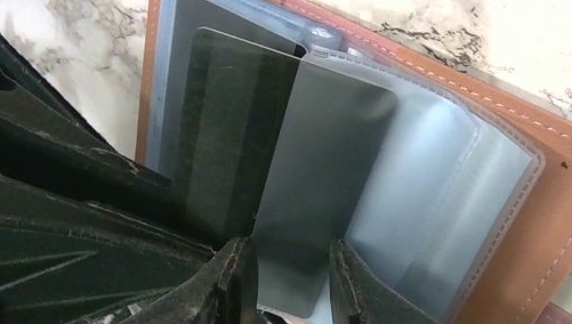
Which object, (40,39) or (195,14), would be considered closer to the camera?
(195,14)

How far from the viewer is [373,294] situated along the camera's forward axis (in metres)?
0.10

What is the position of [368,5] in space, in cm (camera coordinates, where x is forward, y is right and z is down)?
(13.1, 2.2, -4.1)

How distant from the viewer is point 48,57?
26.5 centimetres

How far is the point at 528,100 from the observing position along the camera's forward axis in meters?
0.11

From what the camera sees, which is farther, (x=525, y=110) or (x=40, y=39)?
(x=40, y=39)

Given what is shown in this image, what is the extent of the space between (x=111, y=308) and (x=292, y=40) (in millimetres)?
98

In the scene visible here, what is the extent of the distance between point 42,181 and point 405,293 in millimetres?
107

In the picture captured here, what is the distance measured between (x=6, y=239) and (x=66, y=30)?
0.15 meters

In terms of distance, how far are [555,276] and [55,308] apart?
137 mm

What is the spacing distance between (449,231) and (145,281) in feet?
0.29

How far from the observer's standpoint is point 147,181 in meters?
0.15

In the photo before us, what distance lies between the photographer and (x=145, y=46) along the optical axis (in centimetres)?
20.0

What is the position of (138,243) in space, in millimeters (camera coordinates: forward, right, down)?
(139, -41, 23)

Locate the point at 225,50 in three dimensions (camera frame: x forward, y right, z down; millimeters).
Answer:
(131, -16, -29)

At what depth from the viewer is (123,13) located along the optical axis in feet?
0.69

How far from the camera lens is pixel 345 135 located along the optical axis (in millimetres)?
130

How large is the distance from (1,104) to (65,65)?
12.2cm

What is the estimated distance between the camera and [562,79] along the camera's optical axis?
0.336 ft

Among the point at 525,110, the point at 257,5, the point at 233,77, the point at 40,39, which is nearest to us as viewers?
the point at 525,110

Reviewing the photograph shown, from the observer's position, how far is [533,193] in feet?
0.36

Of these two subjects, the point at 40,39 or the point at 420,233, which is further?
the point at 40,39

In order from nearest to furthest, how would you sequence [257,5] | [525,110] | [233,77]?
1. [525,110]
2. [233,77]
3. [257,5]
